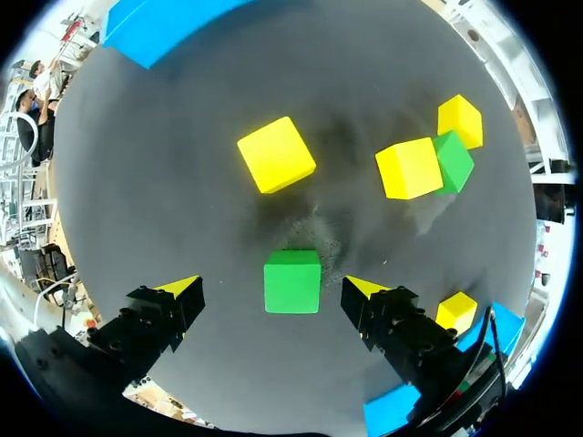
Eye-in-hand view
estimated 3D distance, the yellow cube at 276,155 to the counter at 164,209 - 101 millimeters
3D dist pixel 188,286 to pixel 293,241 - 68 millimeters
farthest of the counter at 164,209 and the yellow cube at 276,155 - the counter
